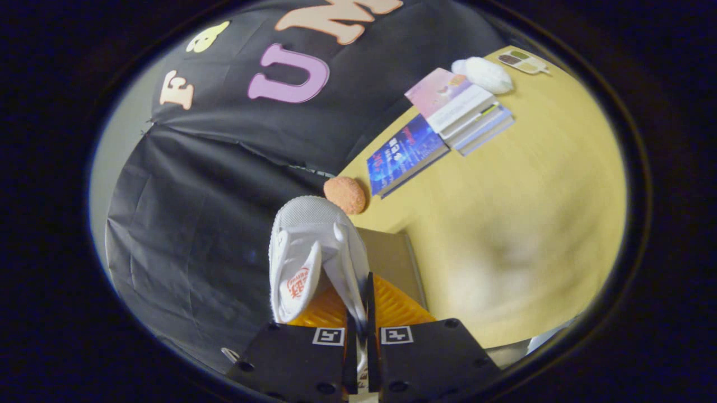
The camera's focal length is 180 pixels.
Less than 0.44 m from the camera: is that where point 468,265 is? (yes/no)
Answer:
yes
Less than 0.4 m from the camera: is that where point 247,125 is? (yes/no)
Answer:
no
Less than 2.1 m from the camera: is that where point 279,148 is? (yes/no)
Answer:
yes
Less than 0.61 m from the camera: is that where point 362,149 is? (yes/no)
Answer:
no
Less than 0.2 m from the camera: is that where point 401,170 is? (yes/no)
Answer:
no
